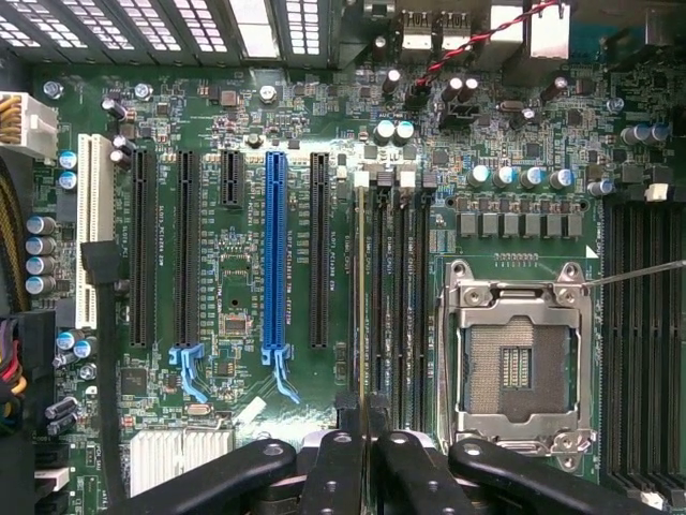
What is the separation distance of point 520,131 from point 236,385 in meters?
0.18

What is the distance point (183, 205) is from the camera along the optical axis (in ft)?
0.64

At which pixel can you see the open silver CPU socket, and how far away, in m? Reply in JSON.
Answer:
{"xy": [519, 364], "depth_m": 0.202}

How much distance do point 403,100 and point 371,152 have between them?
30 millimetres

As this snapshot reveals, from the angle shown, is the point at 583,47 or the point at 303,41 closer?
the point at 303,41

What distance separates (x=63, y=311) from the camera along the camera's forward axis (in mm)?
194

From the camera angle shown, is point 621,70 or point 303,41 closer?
point 303,41

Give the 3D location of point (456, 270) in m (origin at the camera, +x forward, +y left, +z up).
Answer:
(0.203, -0.055, -0.004)

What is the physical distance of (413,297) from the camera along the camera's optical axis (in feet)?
0.66

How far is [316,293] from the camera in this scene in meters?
0.20

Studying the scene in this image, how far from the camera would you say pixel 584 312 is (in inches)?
8.03

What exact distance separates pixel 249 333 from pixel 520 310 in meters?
0.13

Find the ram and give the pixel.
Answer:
(360, 278)

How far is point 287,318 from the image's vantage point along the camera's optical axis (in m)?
0.20

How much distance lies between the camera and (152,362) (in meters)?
0.20

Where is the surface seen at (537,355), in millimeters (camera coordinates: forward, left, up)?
(203, -95, -45)

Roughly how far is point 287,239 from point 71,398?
12.5 centimetres

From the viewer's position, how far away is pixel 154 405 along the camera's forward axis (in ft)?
0.65
